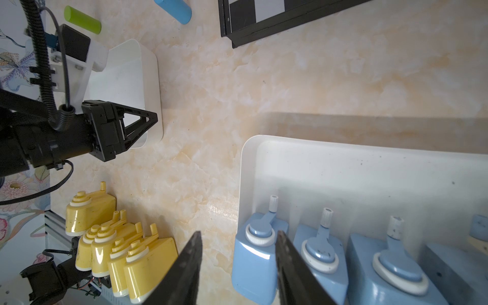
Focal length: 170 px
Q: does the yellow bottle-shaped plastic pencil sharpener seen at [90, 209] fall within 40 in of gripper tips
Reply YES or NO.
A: YES
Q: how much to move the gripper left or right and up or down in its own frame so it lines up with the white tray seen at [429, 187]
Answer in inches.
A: Right: 8.0 in and down: 1.2 in
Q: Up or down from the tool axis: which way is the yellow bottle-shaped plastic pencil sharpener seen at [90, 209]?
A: Down
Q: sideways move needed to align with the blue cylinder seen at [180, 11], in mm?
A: Left: 99 mm
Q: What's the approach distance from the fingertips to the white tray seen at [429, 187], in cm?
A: 8.5 cm
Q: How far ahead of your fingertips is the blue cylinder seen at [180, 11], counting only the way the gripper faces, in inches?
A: 11.0 in
